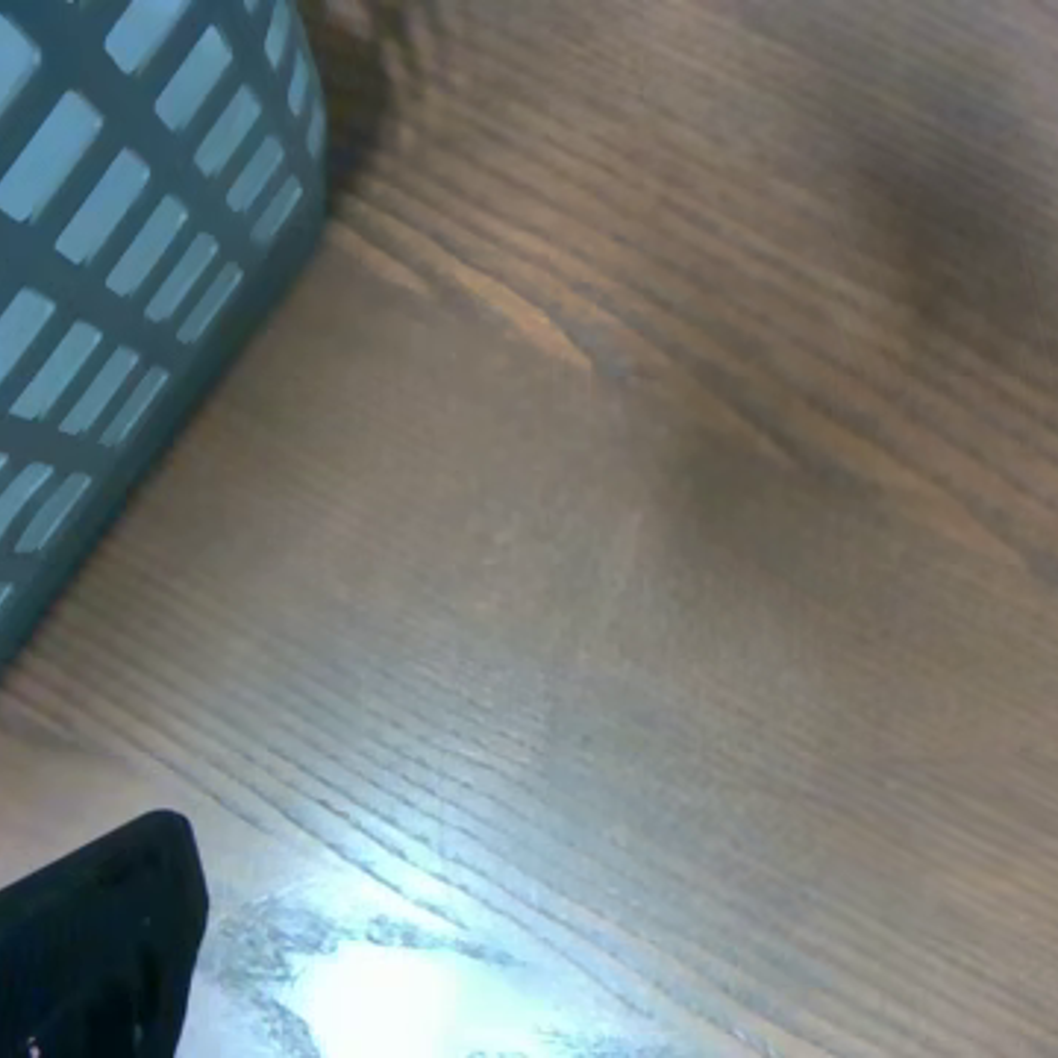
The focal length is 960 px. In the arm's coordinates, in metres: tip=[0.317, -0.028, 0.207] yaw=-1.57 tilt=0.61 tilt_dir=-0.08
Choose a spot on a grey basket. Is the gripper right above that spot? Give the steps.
Grey basket: at (13, 177)
Going straight down, the gripper lands at: (609, 738)
Offset right in the image ≈ -0.116 m
Offset up in the image ≈ 0.110 m
Image right, in the arm's axes = (cos(yaw), sin(yaw)) = (cos(-1.57), sin(-1.57)) = (0.001, -1.000)
Image up, in the arm's axes = (-sin(yaw), cos(yaw)) = (1.000, 0.001)
Move = offset right · image right + offset up · image up = -0.116 · (0.001, -1.000) + 0.110 · (1.000, 0.001) = (0.110, 0.116) m
New position = tip + move = (0.317, -0.028) + (0.110, 0.116) = (0.427, 0.088) m
Distance to move = √(0.110² + 0.116²) = 0.160 m
Lined up (within 0.02 m)? 0.160 ≥ 0.02, so no
